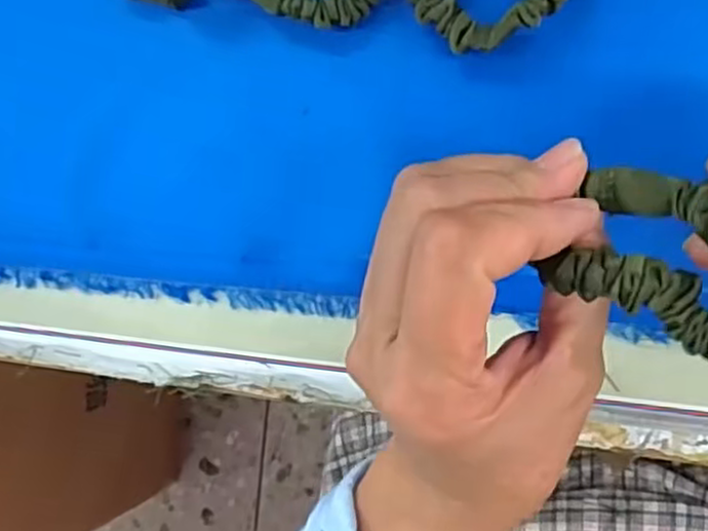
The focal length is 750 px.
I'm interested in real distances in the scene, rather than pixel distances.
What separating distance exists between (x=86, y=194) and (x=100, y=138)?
0.091 feet

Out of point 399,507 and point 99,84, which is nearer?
point 399,507

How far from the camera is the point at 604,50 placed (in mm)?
308

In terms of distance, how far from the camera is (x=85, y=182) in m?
0.375

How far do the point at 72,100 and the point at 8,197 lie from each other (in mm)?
57

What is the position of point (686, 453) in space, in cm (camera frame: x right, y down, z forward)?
(14.0, 7.9, 29.7)

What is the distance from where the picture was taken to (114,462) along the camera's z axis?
90.5 centimetres

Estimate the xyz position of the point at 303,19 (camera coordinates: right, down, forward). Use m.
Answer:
(-0.020, -0.102, 0.323)

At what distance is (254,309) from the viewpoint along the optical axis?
34.4cm

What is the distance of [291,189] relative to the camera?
0.343m

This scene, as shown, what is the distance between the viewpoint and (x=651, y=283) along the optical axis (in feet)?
0.603

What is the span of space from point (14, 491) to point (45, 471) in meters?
0.043

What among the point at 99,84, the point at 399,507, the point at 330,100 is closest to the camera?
the point at 399,507

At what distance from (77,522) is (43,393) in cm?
16.5

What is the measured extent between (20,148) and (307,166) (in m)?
0.150

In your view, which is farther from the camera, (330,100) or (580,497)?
(580,497)

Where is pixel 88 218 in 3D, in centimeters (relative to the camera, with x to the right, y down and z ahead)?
(-12.4, -2.1, 37.2)

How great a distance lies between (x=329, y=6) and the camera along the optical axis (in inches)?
12.61

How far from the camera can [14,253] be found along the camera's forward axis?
1.250 feet

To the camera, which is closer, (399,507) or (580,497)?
(399,507)

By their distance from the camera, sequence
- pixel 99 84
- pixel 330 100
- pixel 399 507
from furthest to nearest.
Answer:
pixel 99 84
pixel 330 100
pixel 399 507

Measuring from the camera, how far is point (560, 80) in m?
0.314

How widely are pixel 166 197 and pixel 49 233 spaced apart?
0.208 ft
